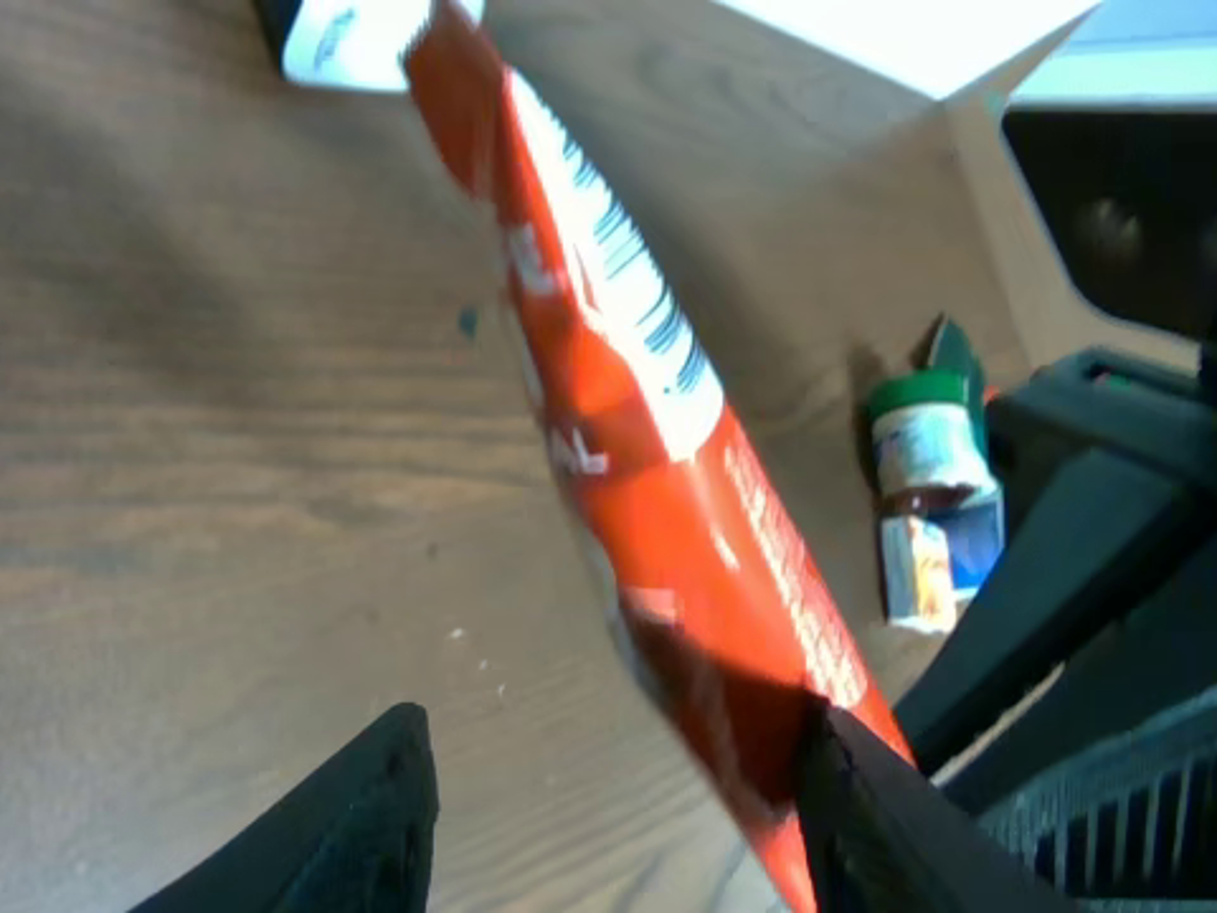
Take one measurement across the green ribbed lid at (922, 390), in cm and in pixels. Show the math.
Actual span ≈ 7.2 cm
Edges: (864, 401), (967, 383)
Span in the image = sqrt((967 - 864)^2 + (401 - 383)^2) = 105 px
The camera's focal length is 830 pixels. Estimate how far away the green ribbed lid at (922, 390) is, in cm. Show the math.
Depth = focal length * actual span / span in the image = 830 * 7.2 / 105 = 56.9 cm
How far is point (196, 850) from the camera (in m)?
0.258
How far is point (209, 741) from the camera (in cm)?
26.8
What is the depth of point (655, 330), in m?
0.080
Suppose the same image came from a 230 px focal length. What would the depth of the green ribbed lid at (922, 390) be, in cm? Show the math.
Depth = focal length * actual span / span in the image = 230 * 7.2 / 105 = 15.8 cm
